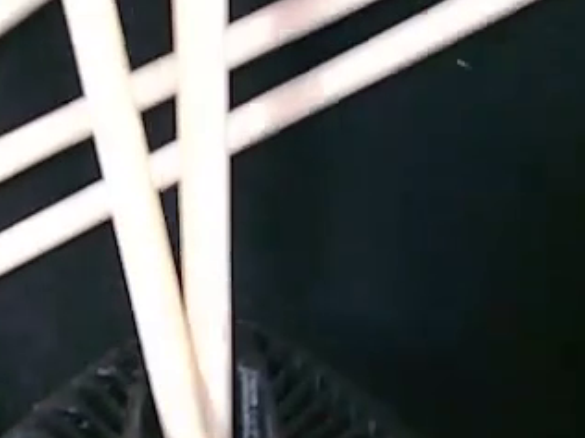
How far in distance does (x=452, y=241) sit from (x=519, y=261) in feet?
0.044

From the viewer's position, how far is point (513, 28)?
14.0 centimetres

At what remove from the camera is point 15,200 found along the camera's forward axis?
0.438 ft

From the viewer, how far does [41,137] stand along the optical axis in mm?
128

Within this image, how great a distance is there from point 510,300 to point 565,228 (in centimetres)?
1.6

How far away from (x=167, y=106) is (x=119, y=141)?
0.032 m

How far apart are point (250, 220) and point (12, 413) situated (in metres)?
0.053

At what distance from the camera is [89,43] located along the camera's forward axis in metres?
0.106

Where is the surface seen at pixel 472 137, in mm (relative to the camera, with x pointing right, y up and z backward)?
(31, 14, -144)

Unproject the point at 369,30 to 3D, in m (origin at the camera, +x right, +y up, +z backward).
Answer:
(0.012, 0.030, -0.136)

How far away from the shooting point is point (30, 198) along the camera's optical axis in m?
0.134

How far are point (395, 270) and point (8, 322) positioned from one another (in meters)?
0.067

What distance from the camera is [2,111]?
12.9 cm

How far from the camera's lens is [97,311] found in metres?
0.141

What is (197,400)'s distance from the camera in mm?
113

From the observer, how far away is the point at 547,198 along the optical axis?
15.0 centimetres

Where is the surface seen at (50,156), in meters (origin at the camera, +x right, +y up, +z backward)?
(-0.038, 0.010, -0.133)

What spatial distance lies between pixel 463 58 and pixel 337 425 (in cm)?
6.6
